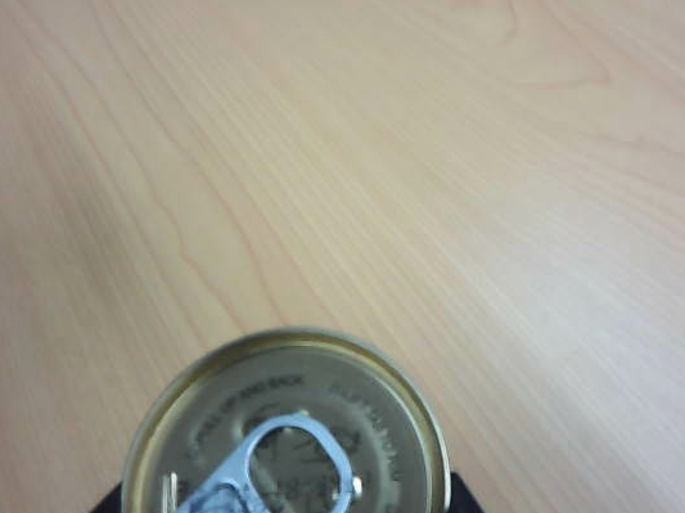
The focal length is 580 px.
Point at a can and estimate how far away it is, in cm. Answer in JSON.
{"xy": [325, 377], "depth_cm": 10.6}
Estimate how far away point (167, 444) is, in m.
0.101
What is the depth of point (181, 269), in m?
0.252
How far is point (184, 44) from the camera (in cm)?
34.7
